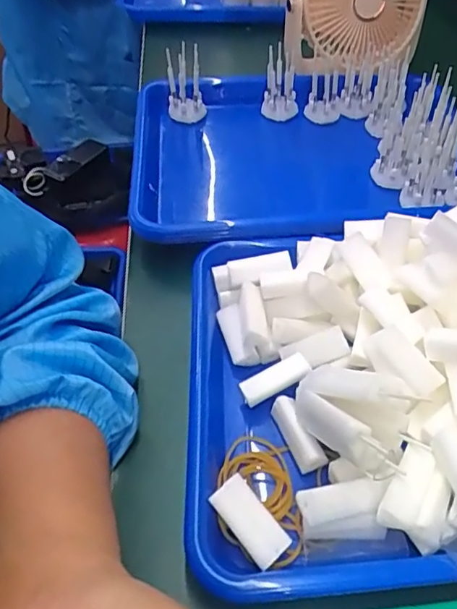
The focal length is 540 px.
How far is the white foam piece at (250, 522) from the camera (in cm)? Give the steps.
Edges: (222, 485), (278, 558)
Physical size ≈ 4.8 cm
Size in the image = √((278 − 222)² + (558 − 485)²) = 92 px
Distance from the camera = focal length × physical size ÷ size in the image = 540 × 4.8 ÷ 92 = 28.2 cm
